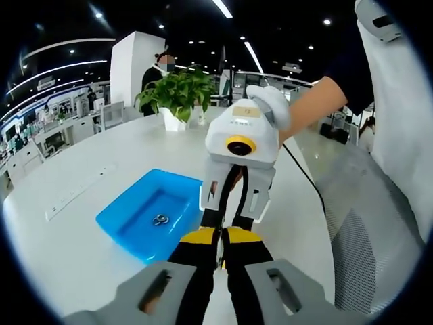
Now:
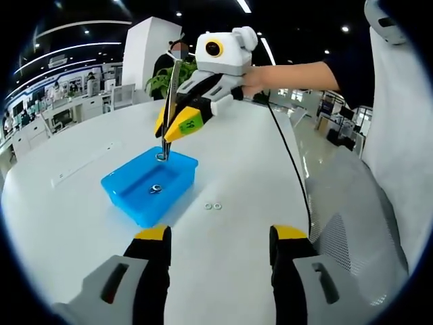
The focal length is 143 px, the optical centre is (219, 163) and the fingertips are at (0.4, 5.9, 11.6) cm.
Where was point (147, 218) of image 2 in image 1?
[155, 255]
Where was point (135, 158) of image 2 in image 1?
[132, 186]
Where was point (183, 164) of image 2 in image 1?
[186, 187]
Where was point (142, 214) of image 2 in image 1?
[148, 251]
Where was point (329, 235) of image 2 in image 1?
[347, 234]
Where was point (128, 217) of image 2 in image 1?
[132, 256]
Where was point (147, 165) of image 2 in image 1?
[147, 192]
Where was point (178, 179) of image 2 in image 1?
[184, 205]
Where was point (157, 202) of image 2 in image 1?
[164, 236]
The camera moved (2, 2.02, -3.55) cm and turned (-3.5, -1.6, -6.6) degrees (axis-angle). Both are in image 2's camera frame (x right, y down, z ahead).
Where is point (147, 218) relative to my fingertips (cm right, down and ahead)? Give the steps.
In image 1: (155, 255)
Lens distortion: too large to triangulate
Depth by eye: about 17.9 cm
Right of the camera: about -10.4 cm
Down from the camera: about 8.0 cm
Offset = (right, down, depth) - fingertips = (-10.4, 8.0, 17.9) - (0.4, 5.9, 11.6) = (-10.8, 2.1, 6.3) cm
Would the fingertips close on that exact spot? no
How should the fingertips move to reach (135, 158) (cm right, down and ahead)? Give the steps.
In image 1: (132, 186)
Lens distortion: too large to triangulate
Depth by eye: about 26.1 cm
Right of the camera: about -17.4 cm
Down from the camera: about -0.9 cm
Offset = (right, down, depth) - fingertips = (-17.4, -0.9, 26.1) - (0.4, 5.9, 11.6) = (-17.8, -6.8, 14.5) cm
Would the fingertips close on that exact spot? no
